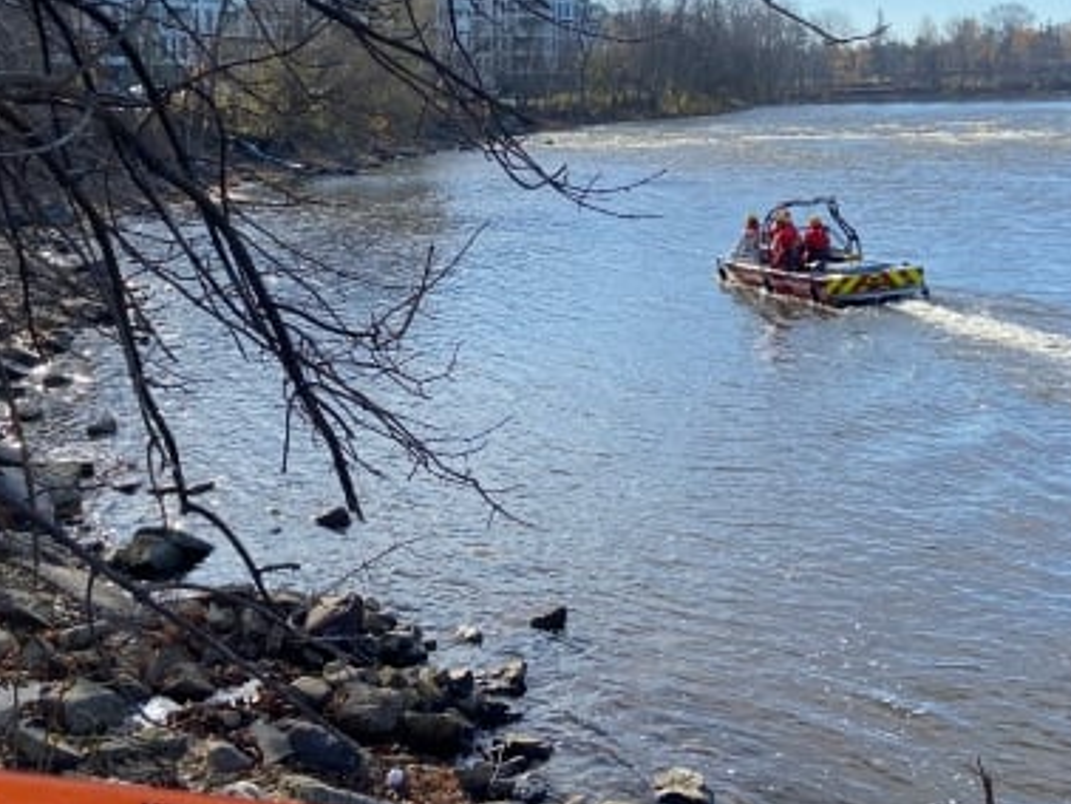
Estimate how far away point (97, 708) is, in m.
8.938
